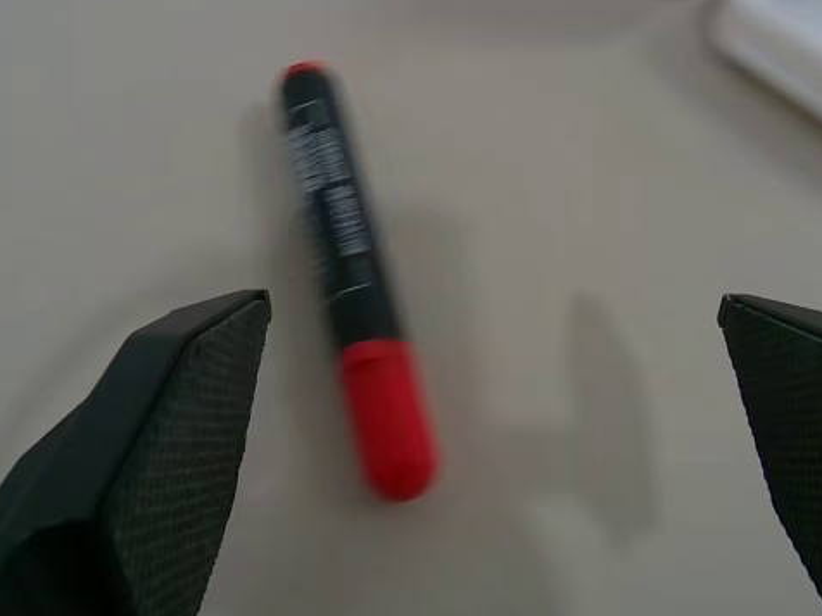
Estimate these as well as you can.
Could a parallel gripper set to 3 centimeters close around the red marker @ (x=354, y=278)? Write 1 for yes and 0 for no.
1
